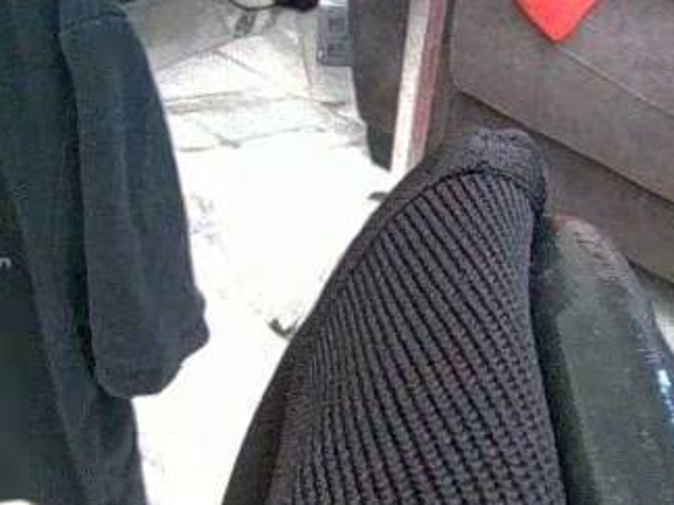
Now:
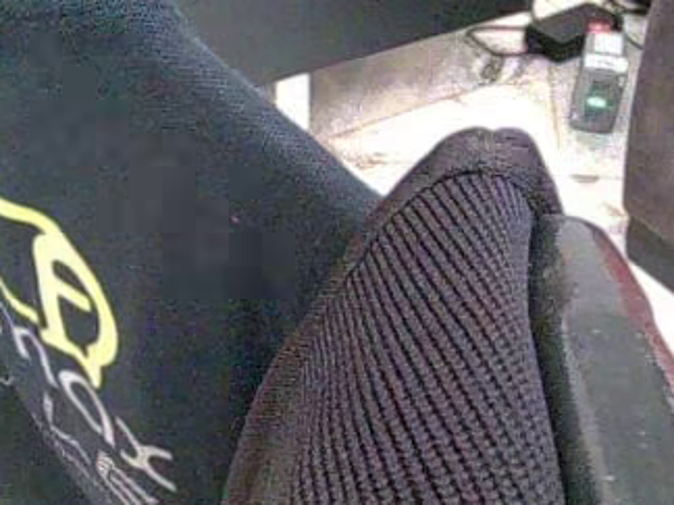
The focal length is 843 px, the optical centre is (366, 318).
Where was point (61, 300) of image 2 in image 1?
out of view
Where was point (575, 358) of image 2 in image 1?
on the gripper
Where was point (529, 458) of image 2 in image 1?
on the gripper
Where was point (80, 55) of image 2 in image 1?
out of view
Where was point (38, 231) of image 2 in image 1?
out of view
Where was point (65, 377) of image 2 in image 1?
out of view
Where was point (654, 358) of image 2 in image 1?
on the gripper
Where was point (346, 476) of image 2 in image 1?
on the gripper
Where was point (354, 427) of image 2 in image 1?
on the gripper
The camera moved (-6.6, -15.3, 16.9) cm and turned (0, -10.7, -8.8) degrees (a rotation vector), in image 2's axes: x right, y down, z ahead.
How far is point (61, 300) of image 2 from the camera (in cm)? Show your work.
Same point in image 1: out of view, so can't triangulate
Estimated depth ≈ 24.2 cm
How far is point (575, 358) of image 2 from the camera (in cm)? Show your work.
Same point in image 1: it moves with the camera, so can't triangulate
Estimated depth ≈ 6.9 cm
